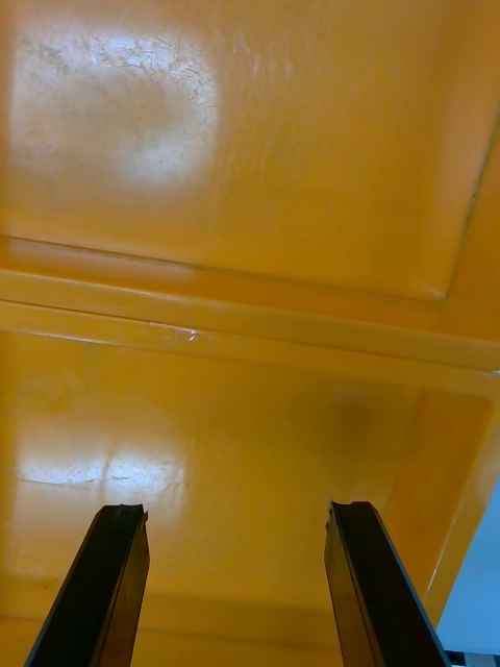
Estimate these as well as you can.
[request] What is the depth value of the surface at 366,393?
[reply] 0.276 metres
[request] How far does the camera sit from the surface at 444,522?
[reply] 0.235 metres
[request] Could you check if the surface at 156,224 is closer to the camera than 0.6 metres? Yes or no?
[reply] Yes
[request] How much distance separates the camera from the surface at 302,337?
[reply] 0.198 metres
